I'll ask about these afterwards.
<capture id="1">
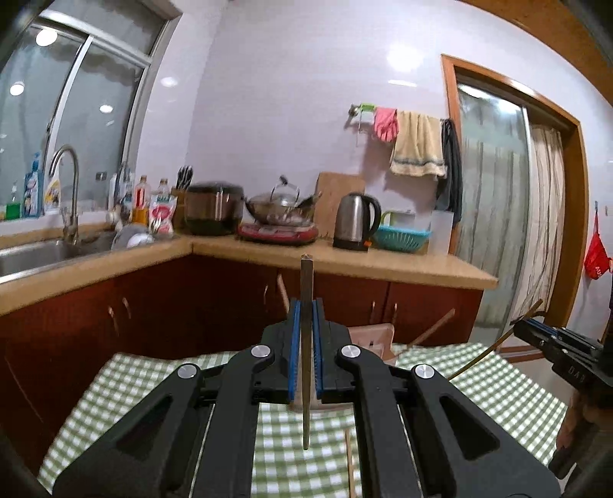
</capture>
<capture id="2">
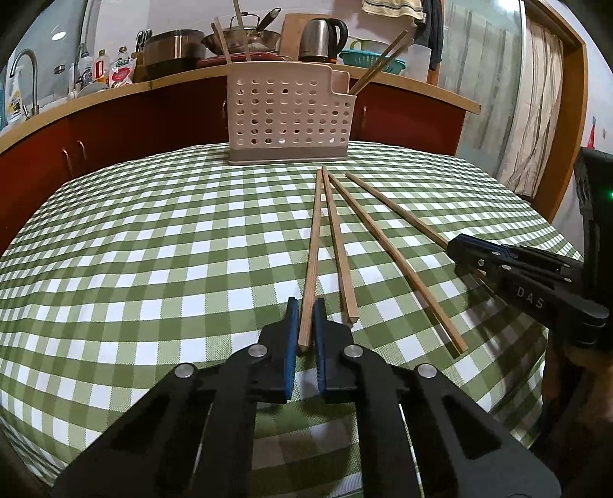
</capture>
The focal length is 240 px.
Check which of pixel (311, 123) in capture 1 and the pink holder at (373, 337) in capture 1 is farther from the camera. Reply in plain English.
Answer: Pixel (311, 123) in capture 1 is further.
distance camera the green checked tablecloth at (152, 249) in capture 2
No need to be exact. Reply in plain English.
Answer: Around 6in.
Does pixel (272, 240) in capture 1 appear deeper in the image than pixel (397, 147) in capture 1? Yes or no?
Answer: no
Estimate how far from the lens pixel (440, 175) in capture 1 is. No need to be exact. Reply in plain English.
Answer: 41in from the camera.
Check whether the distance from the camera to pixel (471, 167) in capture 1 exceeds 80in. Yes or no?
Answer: no
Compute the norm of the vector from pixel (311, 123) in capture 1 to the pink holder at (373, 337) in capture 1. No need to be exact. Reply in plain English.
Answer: Around 48in, point to point.
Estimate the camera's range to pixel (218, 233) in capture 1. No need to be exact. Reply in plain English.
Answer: 38in from the camera.
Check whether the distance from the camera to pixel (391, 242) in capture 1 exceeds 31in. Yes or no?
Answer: yes
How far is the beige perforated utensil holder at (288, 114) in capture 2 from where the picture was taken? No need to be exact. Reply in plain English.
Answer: Maybe 11in.
